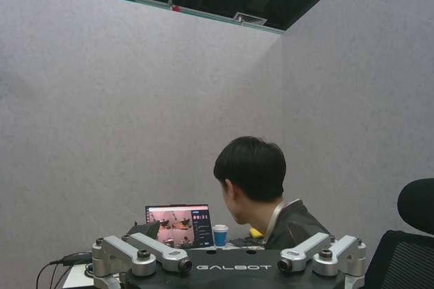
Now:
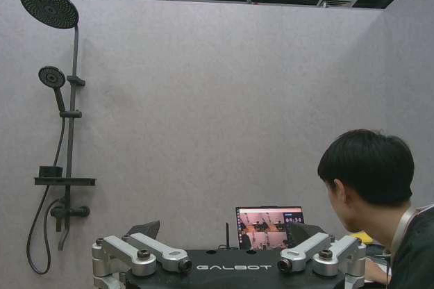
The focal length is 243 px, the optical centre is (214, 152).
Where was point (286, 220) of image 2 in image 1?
[193, 217]
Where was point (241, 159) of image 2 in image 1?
[155, 158]
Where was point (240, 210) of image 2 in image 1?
[150, 209]
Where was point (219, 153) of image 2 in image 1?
[132, 151]
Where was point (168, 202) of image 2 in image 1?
[72, 201]
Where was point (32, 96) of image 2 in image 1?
out of view
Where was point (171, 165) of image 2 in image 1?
[77, 161]
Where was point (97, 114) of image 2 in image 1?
out of view
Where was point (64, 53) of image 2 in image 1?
out of view
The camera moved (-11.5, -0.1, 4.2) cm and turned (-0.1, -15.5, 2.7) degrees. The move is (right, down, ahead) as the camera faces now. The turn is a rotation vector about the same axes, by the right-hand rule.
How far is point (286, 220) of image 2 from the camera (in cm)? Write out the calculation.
Same point in image 1: (193, 217)
Lens distortion: small
Corrected for the turn = (193, 217) rotated by (0.1, 15.5, -2.7) degrees = (262, 217)
Shift in x = 262 - 286 = -24 px
Pixels from centre = 262 - 214 = 48 px
Depth = (focal length * move right - pixels from centre * move ahead) / shift = (243 * (-11.5) - 48 * 4.2) / (-24) = (-2794.5 - 201.6) / (-24) = -2996.1 / (-24) = 124.8 cm
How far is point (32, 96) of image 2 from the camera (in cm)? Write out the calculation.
Same point in image 1: out of view, so can't triangulate
Depth by eye ≈ 134.0 cm
